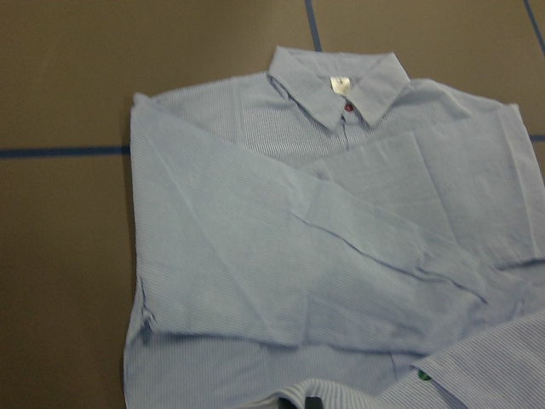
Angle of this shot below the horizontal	68°
